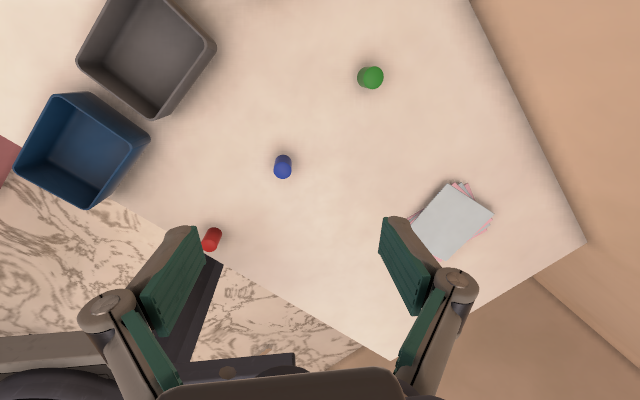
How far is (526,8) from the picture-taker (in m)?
0.255

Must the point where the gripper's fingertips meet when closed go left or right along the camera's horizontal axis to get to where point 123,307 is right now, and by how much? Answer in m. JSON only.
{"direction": "left", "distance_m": 0.050}

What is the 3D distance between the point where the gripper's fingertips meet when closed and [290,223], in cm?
30.4

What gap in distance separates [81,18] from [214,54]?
0.146 metres

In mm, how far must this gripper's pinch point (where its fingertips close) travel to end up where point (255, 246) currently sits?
340

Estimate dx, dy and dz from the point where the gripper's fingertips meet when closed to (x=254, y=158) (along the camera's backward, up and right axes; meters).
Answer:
(-0.240, 0.085, -0.086)

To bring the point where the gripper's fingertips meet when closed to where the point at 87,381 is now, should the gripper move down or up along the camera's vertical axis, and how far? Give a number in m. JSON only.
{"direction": "down", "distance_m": 0.156}

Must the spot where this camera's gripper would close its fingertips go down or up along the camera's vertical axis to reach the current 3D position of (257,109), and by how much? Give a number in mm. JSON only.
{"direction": "up", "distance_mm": 148}

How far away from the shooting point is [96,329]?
0.075 m

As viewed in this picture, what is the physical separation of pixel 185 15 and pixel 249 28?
6.9cm

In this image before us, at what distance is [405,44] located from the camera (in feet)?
1.058

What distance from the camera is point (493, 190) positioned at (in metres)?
0.445

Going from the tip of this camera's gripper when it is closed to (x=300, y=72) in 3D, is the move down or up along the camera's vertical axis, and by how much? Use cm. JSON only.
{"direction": "up", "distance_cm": 19.1}

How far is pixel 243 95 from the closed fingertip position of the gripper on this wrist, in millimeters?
272

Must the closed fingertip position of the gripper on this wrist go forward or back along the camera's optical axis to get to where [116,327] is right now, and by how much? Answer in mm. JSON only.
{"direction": "back", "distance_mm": 60}

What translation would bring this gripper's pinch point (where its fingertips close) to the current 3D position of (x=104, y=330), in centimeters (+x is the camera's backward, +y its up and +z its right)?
(5.8, -1.9, -5.3)

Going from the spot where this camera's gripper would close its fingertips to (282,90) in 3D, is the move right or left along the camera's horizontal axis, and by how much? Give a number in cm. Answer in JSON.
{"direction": "left", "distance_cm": 3.7}

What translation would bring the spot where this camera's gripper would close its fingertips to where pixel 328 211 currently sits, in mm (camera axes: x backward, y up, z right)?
(-297, 1, 29)

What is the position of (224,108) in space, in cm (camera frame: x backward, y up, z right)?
(-33.7, 12.6, -13.2)

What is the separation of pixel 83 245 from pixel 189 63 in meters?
1.528
